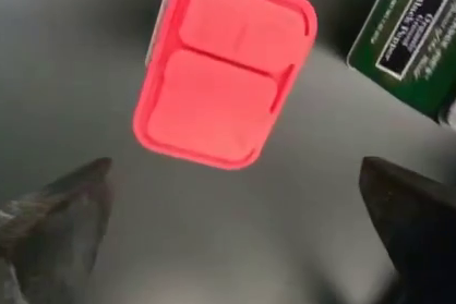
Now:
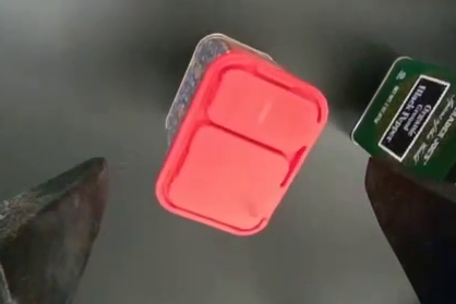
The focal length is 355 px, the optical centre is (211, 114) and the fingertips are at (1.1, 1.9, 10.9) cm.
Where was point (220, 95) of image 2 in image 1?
[191, 12]
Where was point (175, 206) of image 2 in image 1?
[156, 143]
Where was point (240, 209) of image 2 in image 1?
[227, 140]
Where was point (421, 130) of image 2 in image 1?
[422, 42]
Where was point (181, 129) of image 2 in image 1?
[154, 57]
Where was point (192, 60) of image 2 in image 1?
out of view
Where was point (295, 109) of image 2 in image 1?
[277, 21]
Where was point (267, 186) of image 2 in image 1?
[255, 113]
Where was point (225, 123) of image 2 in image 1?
[200, 44]
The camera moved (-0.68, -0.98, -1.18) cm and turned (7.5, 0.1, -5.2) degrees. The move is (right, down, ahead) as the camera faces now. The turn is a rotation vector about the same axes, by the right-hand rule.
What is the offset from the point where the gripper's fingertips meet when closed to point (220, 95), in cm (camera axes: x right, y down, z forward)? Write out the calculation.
Same point in image 1: (191, 12)
Lens distortion: small
Without the rotation = (191, 12) rotated by (-7.5, -0.1, 5.2) degrees = (198, 59)
Parallax in y = 59 - 95 = -36 px
Pixels from centre = 59 - 114 = -55 px
Depth = (focal length * move down - pixels from centre * move ahead) / parallax = (355 * (-0.98) - (-55) * (-1.18)) / (-36) = (-347.9 - 64.9) / (-36) = -412.8 / (-36) = 11.5 cm
Right of the camera = (x - centre x) * depth / focal length = (220 - 211) * 11.5 / 355 = 0.3 cm
Down from the camera = (y - centre y) * depth / focal length = (95 - 114) * 11.5 / 355 = -0.6 cm
Offset = (right, down, depth) - fingertips = (0.3, -0.6, 11.5) - (1.1, 1.9, 10.9) = (-0.8, -2.5, 0.6) cm
Between the fingers? no
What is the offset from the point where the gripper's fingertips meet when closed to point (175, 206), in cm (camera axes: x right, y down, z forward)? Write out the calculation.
Same point in image 1: (156, 143)
Lens distortion: small
Without the rotation = (156, 143) rotated by (-7.5, -0.1, 5.2) degrees = (150, 185)
Parallax in x = 150 - 175 = -25 px
Pixels from centre = 150 - 211 = -61 px
Depth = (focal length * move right - pixels from centre * move ahead) / parallax = (355 * (-0.68) - (-61) * (-1.18)) / (-25) = (-241.4 - 71.98) / (-25) = -313.38 / (-25) = 12.5 cm
Right of the camera = (x - centre x) * depth / focal length = (175 - 211) * 12.5 / 355 = -1.3 cm
Down from the camera = (y - centre y) * depth / focal length = (206 - 114) * 12.5 / 355 = 3.2 cm
Offset = (right, down, depth) - fingertips = (-1.3, 3.2, 12.5) - (1.1, 1.9, 10.9) = (-2.4, 1.3, 1.6) cm
Between the fingers? no
